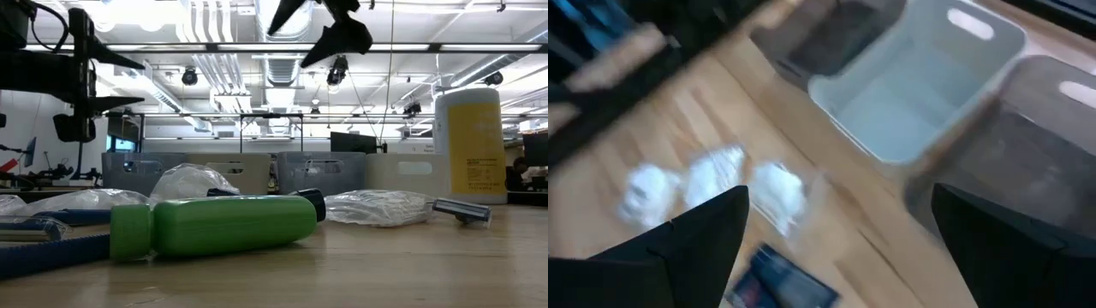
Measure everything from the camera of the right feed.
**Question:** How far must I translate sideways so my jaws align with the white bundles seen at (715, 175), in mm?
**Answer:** Left by 148 millimetres.

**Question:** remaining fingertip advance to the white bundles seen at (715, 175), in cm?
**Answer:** ~23.1 centimetres.

